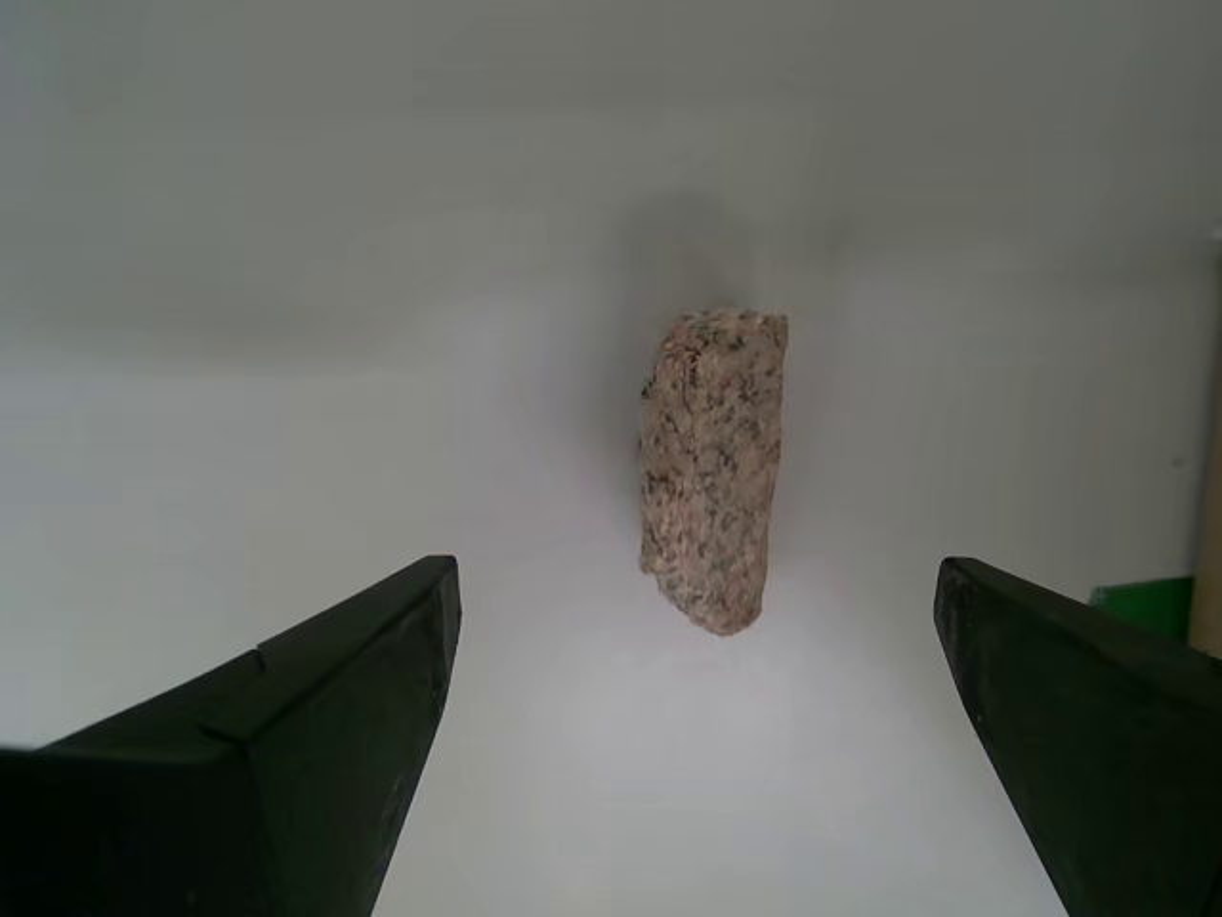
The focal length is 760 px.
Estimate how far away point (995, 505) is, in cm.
17.7
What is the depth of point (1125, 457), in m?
0.178
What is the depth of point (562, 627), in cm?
17.2
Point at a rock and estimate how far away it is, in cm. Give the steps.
Location: (711, 400)
Edges: (697, 623), (718, 313)
Size in the image = √((718 − 697)² + (623 − 313)²) = 311 px
Physical size ≈ 5.7 cm
Distance from the camera = focal length × physical size ÷ size in the image = 760 × 5.7 ÷ 311 = 13.9 cm
